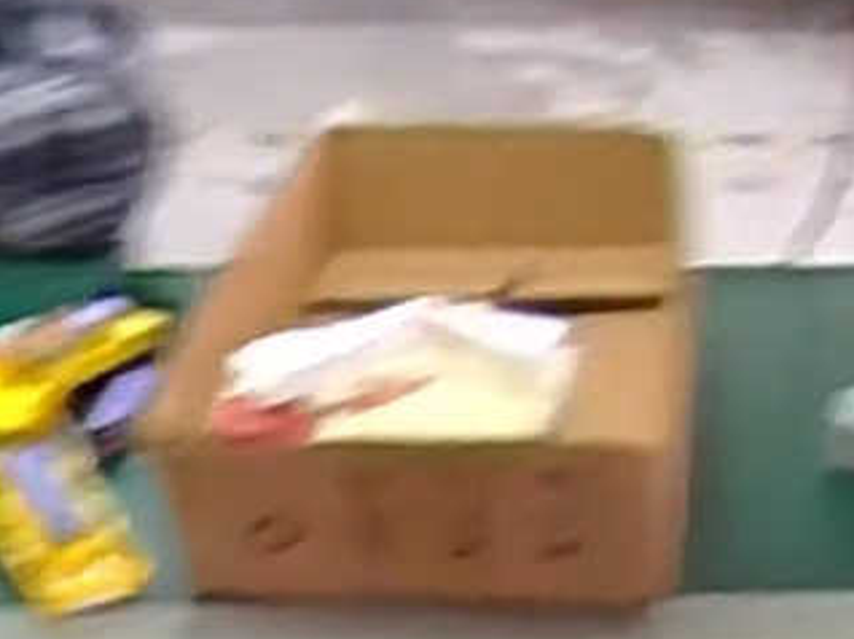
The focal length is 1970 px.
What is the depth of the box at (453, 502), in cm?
98.3
